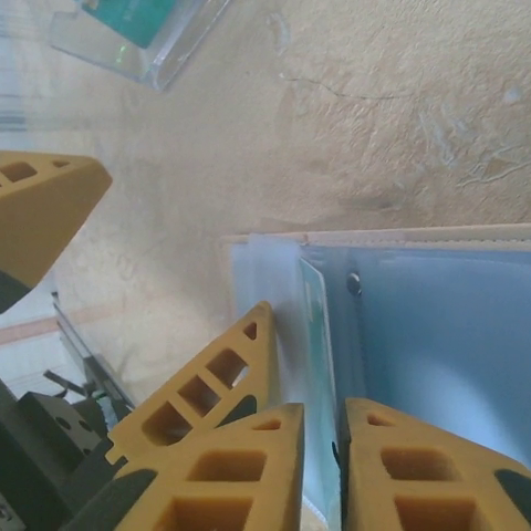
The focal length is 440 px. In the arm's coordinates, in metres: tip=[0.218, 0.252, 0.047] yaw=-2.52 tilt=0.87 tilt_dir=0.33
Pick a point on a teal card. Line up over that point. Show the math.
Teal card: pixel (316, 343)
Where the gripper would land: (416, 373)
Error right in the image ≈ -0.032 m
Error up in the image ≈ 0.000 m
Image right, in the arm's axes = (cos(yaw), sin(yaw)) = (cos(-2.52), sin(-2.52)) = (-0.813, -0.582)
Image up, in the arm's axes = (-sin(yaw), cos(yaw)) = (0.582, -0.813)
Move = error right × image right + error up × image up = -0.032 × (-0.813, -0.582) + 0.000 × (0.582, -0.813) = (0.026, 0.019) m
Goal = tip + move = (0.218, 0.252) + (0.026, 0.019) = (0.244, 0.271) m
Distance to move = √(0.026² + 0.019²) = 0.032 m
Lined up before the move (within 0.02 m)? 0.032 ≥ 0.02, so no
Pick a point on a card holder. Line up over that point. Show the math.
Card holder: pixel (469, 354)
Where the gripper would land: (416, 373)
Error right in the image ≈ 0.014 m
Error up in the image ≈ 0.011 m
Image right, in the arm's axes = (cos(yaw), sin(yaw)) = (cos(-2.52), sin(-2.52)) = (-0.813, -0.582)
Image up, in the arm's axes = (-sin(yaw), cos(yaw)) = (0.582, -0.813)
Move = error right × image right + error up × image up = 0.014 × (-0.813, -0.582) + 0.011 × (0.582, -0.813) = (-0.005, -0.017) m
Goal = tip + move = (0.218, 0.252) + (-0.005, -0.017) = (0.213, 0.235) m
Distance to move = √((-0.005)² + (-0.017)²) = 0.018 m
Lined up before the move (within 0.02 m)? 0.018 < 0.02, so yes
